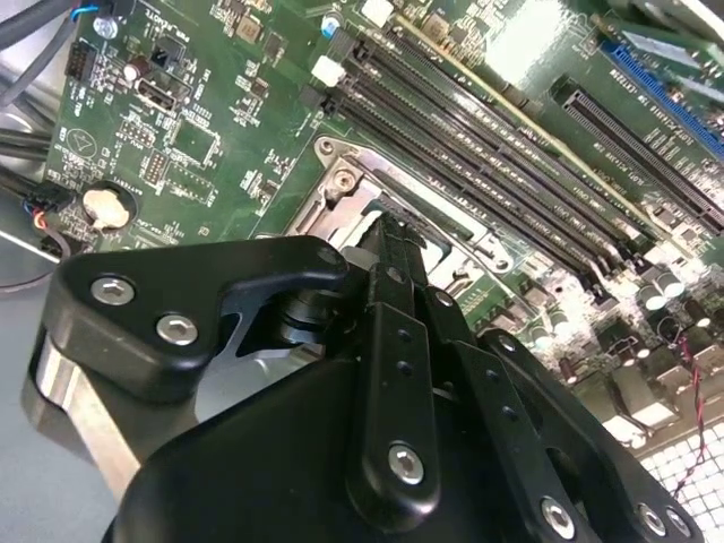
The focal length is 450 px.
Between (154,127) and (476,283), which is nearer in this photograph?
(154,127)

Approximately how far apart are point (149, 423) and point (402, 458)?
38mm

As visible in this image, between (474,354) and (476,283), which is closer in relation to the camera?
(474,354)

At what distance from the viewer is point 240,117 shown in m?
0.173

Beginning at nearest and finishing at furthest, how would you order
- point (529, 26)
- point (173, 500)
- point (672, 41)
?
point (173, 500), point (672, 41), point (529, 26)

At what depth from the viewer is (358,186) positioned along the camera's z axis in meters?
0.180

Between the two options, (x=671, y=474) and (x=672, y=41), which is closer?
(x=672, y=41)

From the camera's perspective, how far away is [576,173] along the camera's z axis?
0.174 metres

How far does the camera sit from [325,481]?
6.2 cm

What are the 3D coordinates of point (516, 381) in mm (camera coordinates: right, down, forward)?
(37, 27, 107)

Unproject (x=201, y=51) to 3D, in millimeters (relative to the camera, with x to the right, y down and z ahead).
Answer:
(-57, -78, 160)

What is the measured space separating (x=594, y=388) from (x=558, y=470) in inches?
6.64

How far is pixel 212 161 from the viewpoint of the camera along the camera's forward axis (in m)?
0.185

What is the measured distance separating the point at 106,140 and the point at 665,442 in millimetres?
290

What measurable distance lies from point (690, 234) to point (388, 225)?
0.436 feet

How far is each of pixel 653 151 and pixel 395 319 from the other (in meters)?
0.130

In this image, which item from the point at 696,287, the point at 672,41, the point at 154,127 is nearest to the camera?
the point at 672,41

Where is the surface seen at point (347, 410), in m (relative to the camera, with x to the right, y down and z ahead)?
(-0.002, 0.024, 0.076)

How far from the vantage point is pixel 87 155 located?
18.8cm

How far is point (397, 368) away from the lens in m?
0.081

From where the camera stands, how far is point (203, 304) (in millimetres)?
78

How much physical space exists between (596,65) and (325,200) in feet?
0.360

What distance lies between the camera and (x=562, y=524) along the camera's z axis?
0.064 m
